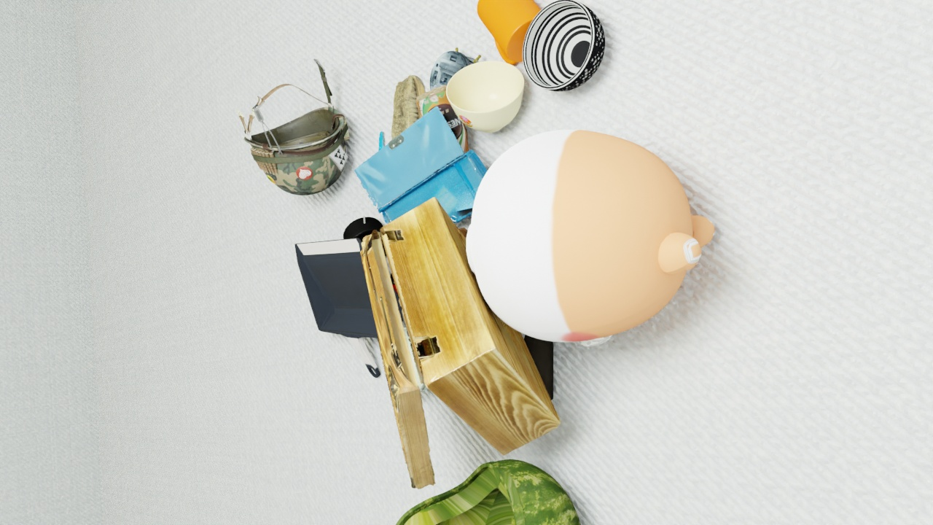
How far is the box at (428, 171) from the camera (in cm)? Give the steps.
Edges: (396, 136), (458, 222)
Physical size ≈ 17.3 cm
Size in pixels = √((458 - 396)² + (222 - 136)²) = 106 px
Focal length ≈ 670 px
Distance from the camera = focal length × physical size / size in pixels = 670 × 17.3 / 106 = 109.3 cm
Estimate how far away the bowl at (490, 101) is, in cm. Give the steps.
Edges: (446, 93), (524, 93)
Physical size ≈ 12.0 cm
Size in pixels = 524 - 446 = 78 px
Distance from the camera = focal length × physical size / size in pixels = 670 × 12.0 / 78 = 103.1 cm
